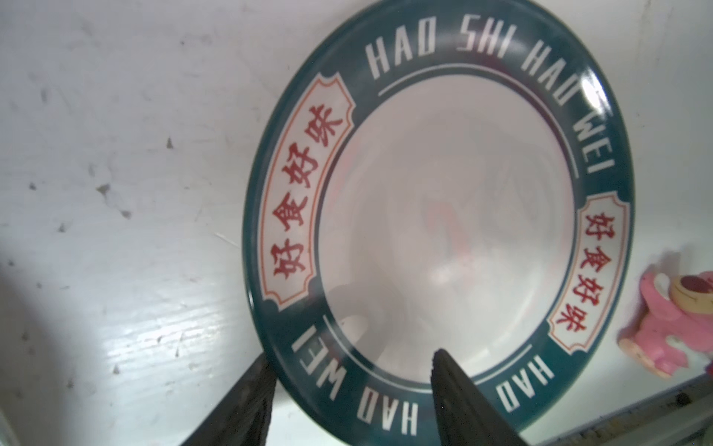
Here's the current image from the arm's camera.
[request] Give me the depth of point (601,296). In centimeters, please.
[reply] 13.5cm
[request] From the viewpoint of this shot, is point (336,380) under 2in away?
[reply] Nope
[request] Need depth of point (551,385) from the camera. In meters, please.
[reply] 0.132m
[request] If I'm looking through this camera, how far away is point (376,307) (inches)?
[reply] 4.4in
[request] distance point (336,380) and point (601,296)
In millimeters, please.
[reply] 146mm
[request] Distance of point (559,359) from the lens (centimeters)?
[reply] 13.3cm
